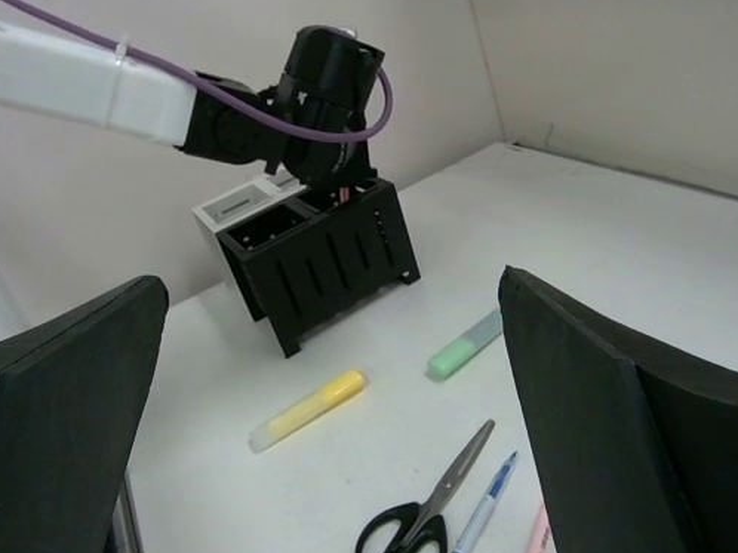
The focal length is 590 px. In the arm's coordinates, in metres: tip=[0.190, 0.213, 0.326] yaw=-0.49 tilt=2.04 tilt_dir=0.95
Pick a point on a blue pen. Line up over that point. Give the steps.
Blue pen: pixel (470, 537)
Spot straight below the gripper: below the picture
Error right in the picture ≈ 0.008 m
Error up in the picture ≈ 0.154 m
Picture right, in the arm's axes = (cos(yaw), sin(yaw)) = (cos(-0.49), sin(-0.49)) = (0.882, -0.471)
Picture up, in the arm's axes = (-sin(yaw), cos(yaw)) = (0.471, 0.882)
Move = error right × picture right + error up × picture up = 0.008 × (0.882, -0.471) + 0.154 × (0.471, 0.882) = (0.080, 0.132) m
Goal = tip + move = (0.190, 0.213) + (0.080, 0.132) = (0.270, 0.345) m
Length of the move = √(0.080² + 0.132²) = 0.154 m
Lined up to begin with (within 0.02 m)? 0.154 ≥ 0.02, so no
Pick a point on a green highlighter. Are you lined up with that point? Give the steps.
Green highlighter: pixel (463, 349)
Spot straight below the gripper: below the picture
Error right in the picture ≈ 0.036 m
Error up in the picture ≈ 0.331 m
Picture right, in the arm's axes = (cos(yaw), sin(yaw)) = (cos(-0.49), sin(-0.49)) = (0.882, -0.471)
Picture up, in the arm's axes = (-sin(yaw), cos(yaw)) = (0.471, 0.882)
Move = error right × picture right + error up × picture up = 0.036 × (0.882, -0.471) + 0.331 × (0.471, 0.882) = (0.188, 0.275) m
Goal = tip + move = (0.190, 0.213) + (0.188, 0.275) = (0.378, 0.488) m
Length of the move = √(0.188² + 0.275²) = 0.333 m
Lined up (within 0.02 m)? 0.333 ≥ 0.02, so no
